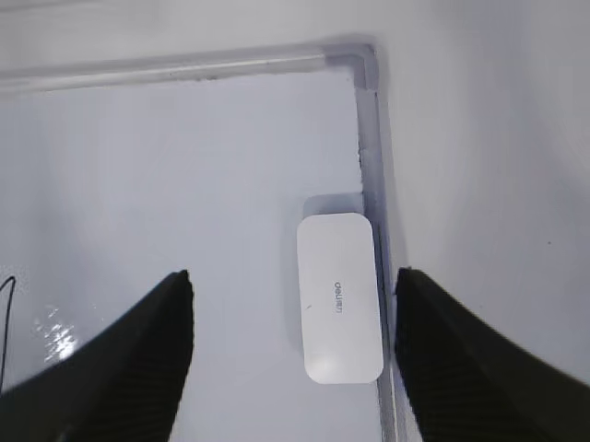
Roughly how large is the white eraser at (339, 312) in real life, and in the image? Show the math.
True size ≈ 12.7 cm
Edge pixels: (333, 215), (345, 382)
Size in pixels = √((345 - 333)² + (382 - 215)²) = 167 px
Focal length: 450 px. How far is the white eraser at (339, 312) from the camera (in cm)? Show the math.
Distance from the camera = focal length × true size / size in pixels = 450 × 12.7 / 167 = 34.2 cm
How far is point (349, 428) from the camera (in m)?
0.366
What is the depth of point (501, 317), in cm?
37.0
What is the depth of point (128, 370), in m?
0.077
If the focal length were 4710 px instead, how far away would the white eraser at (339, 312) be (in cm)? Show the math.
Distance from the camera = focal length × true size / size in pixels = 4710 × 12.7 / 167 = 358.2 cm
